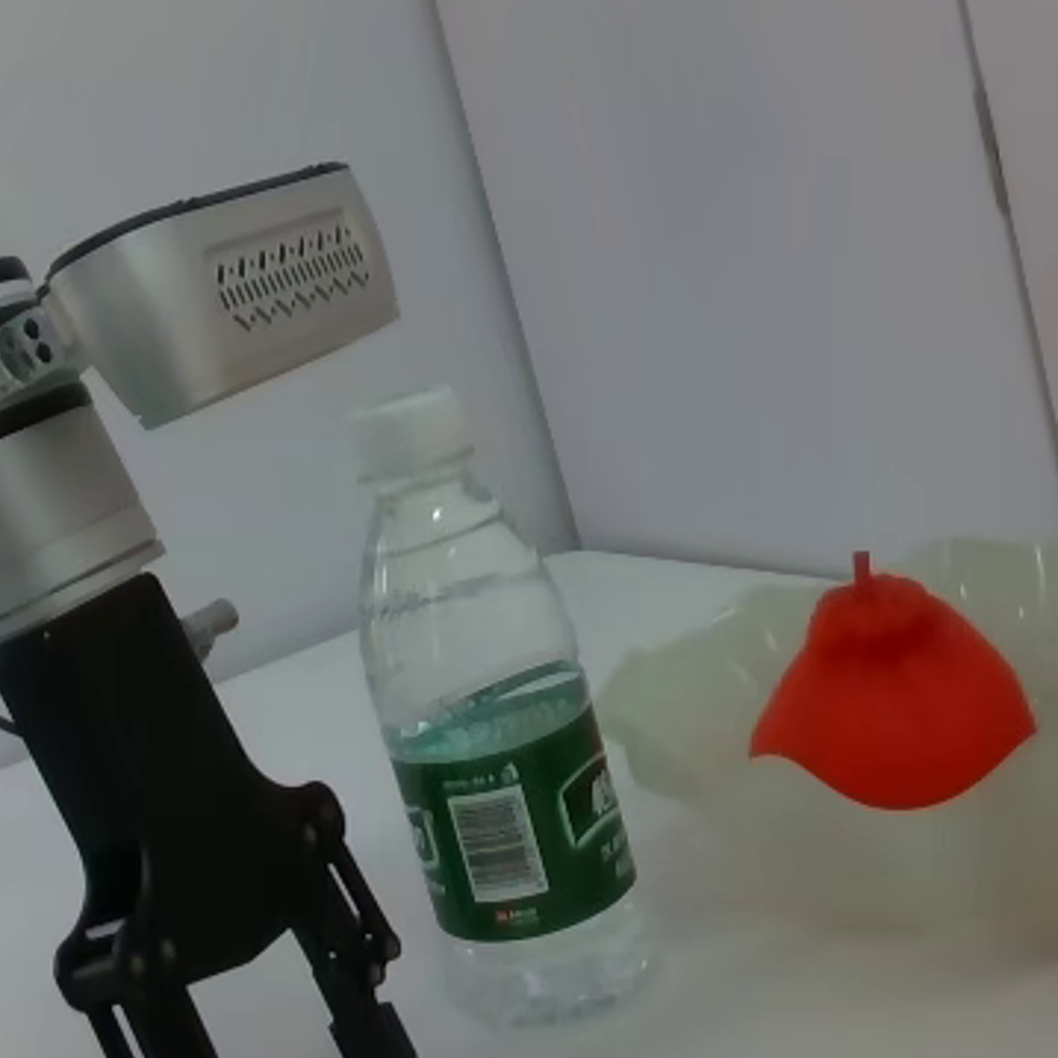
Q: 0.94 in wide hole, the bottle pass or not
A: Nope.
Q: How wide is the green label where the fingers would close on it? Round it. Answer in a sentence.
A: My estimate is 2 in.
Q: What's the camera's distance to the bottle? Round it. Answer in a sentence.
A: It's roughly 19 in from the lens.
Q: Length of the bottle? Round it. Tell me briefly.
A: 7 in.
